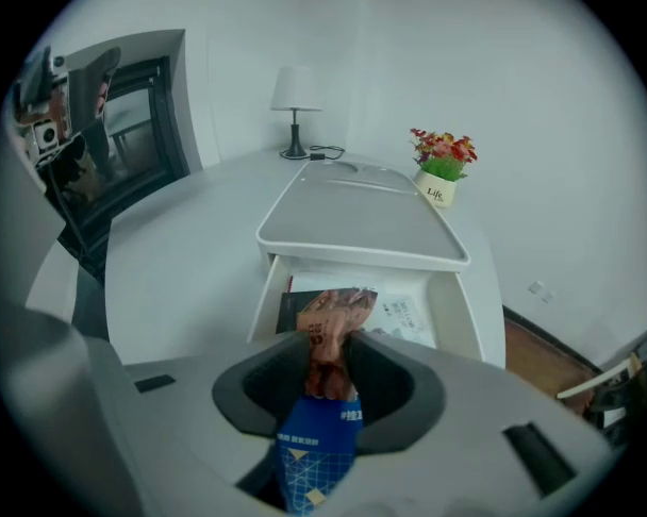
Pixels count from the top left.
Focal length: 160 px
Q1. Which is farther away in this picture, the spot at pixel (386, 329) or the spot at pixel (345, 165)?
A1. the spot at pixel (345, 165)

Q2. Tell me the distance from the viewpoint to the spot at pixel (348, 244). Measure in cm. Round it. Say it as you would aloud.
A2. twelve centimetres

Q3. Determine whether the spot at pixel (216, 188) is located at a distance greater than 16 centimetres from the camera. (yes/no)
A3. yes

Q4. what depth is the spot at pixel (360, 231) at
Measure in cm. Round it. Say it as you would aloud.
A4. fourteen centimetres

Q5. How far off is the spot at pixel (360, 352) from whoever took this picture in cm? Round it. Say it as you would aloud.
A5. nine centimetres

